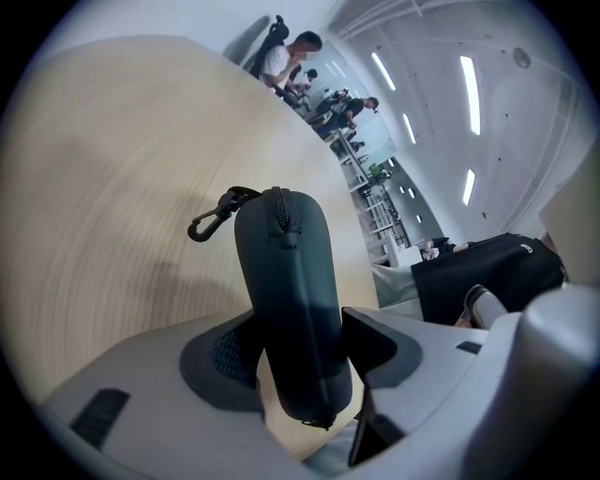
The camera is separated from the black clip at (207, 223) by 121 millimeters.
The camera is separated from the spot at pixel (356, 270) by 339 millimeters.
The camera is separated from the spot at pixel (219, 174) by 148 millimeters.
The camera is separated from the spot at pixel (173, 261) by 89 millimeters.
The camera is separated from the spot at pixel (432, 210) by 3272 millimeters.
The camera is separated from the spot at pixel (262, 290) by 75 millimeters.
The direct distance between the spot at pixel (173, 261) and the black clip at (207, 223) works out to 46 millimeters.
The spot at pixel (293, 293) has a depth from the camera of 72 millimeters.
